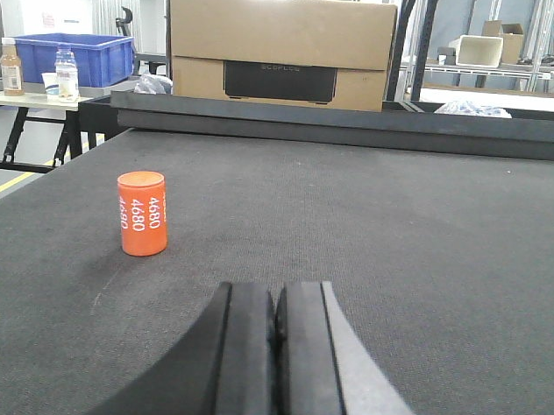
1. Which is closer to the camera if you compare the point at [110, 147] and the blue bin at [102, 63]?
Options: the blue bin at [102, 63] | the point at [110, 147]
the point at [110, 147]
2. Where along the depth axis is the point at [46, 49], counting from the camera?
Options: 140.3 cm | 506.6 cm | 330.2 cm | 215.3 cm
140.3 cm
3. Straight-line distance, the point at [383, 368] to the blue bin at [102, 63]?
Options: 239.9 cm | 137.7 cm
137.7 cm
